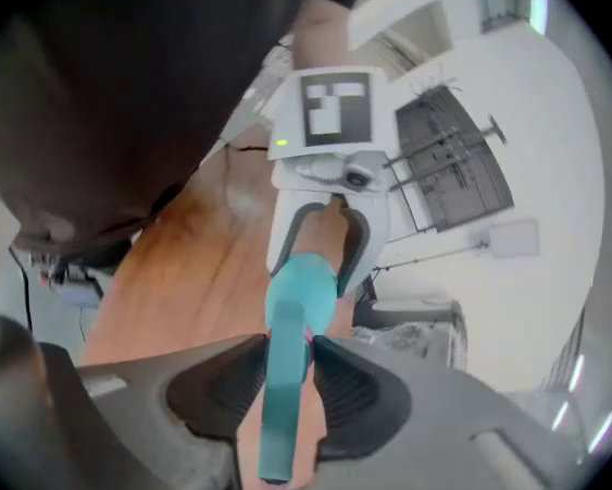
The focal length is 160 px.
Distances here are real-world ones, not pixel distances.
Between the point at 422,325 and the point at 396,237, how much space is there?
1065 mm

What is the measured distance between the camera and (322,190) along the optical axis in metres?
0.142

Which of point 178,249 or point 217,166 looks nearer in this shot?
point 178,249

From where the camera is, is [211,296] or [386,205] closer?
[386,205]

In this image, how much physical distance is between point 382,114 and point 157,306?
1.179 feet

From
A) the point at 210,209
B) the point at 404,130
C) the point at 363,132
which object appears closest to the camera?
the point at 363,132

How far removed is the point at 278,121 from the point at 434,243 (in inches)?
63.71

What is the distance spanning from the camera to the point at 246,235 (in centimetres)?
34.6

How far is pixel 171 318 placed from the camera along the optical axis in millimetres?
203

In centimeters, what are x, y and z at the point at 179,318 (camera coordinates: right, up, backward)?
(-20.7, -12.1, -21.3)

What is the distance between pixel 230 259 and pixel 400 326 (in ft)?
2.391

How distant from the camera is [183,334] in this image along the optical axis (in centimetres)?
20.7

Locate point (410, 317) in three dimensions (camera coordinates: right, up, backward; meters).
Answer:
(0.839, -0.561, -1.139)

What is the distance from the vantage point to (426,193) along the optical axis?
1.146 m

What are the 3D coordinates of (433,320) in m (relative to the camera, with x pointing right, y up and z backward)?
(0.949, -0.540, -0.995)

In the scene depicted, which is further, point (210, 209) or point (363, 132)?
point (210, 209)

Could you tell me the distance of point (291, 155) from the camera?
11.0cm

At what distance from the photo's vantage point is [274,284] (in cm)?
15.1

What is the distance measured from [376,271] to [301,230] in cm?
146.5

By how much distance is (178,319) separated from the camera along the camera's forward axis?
0.691ft

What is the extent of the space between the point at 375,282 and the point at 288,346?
1846mm

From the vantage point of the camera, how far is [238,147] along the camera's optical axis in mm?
399

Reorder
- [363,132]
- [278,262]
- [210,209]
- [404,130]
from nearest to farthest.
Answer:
[363,132] < [278,262] < [210,209] < [404,130]
